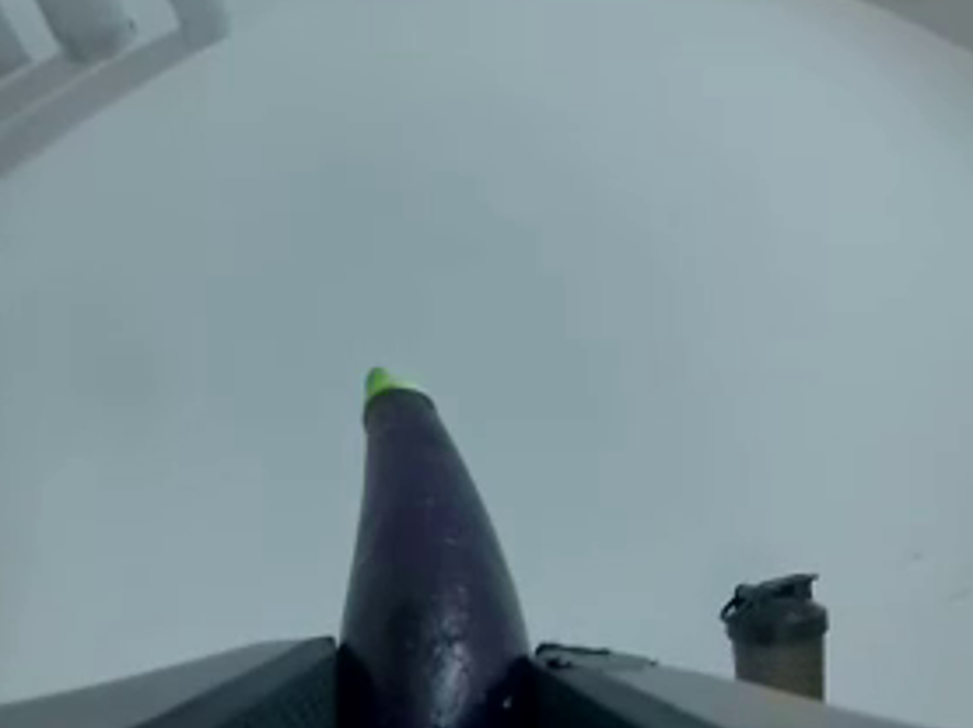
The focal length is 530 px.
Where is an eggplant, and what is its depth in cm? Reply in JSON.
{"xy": [435, 659], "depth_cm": 10.3}
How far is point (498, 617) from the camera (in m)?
0.111
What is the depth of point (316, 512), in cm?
58.2
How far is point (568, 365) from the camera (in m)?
0.661
